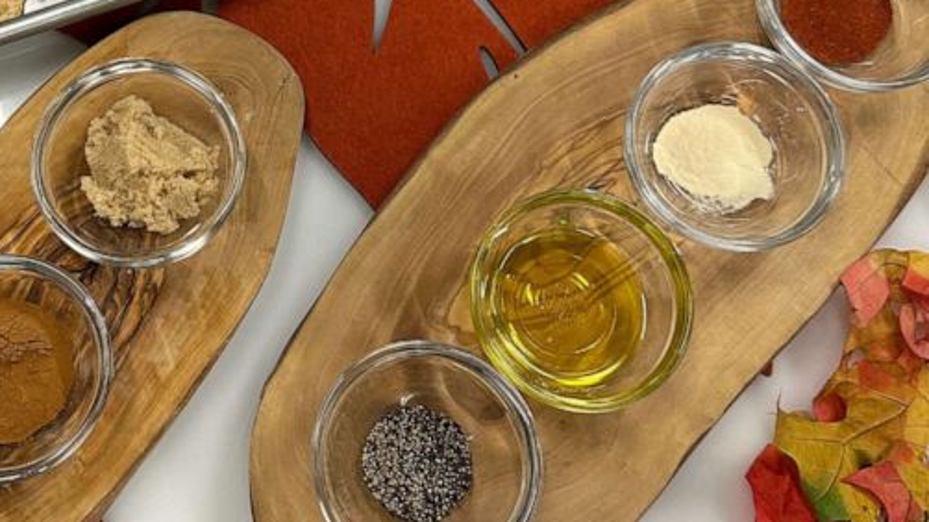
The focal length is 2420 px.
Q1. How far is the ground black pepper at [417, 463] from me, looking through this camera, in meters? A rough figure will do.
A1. ~0.87 m

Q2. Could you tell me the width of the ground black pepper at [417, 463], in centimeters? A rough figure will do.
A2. ~4 cm

